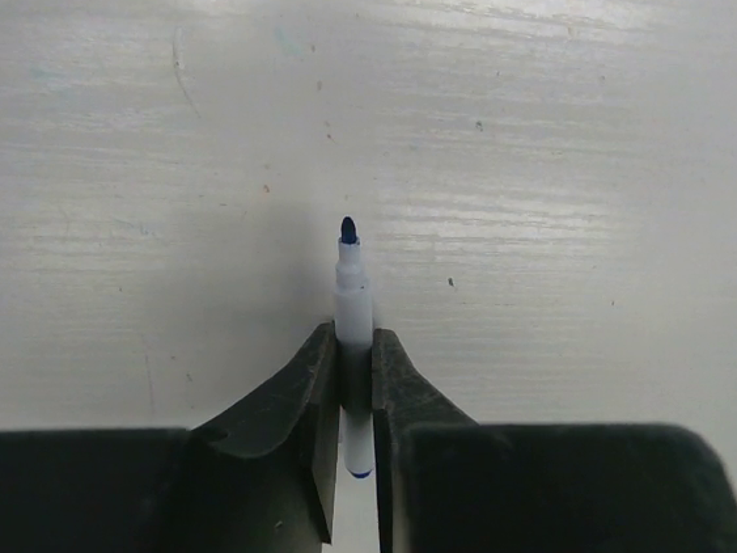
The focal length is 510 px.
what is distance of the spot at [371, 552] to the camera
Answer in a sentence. It's about 18.8cm away.
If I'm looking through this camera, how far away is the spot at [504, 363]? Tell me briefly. Close to 16.5cm.
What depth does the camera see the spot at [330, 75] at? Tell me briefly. Maybe 12.3cm.
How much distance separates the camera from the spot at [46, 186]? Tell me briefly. 12.1cm.
